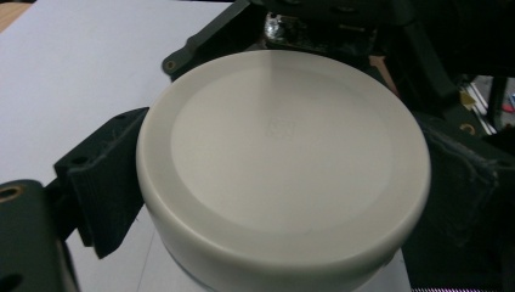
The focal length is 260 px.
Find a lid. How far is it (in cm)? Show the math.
Location: (279, 158)
Edges: (137, 158), (428, 158)
Size in the image = 428 - 137 = 291 px
True size ≈ 8.0 cm
Distance from the camera = focal length × true size / size in the image = 260 × 8.0 / 291 = 7.1 cm
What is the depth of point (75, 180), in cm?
6.5
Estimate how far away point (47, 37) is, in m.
0.372
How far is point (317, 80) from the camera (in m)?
0.091
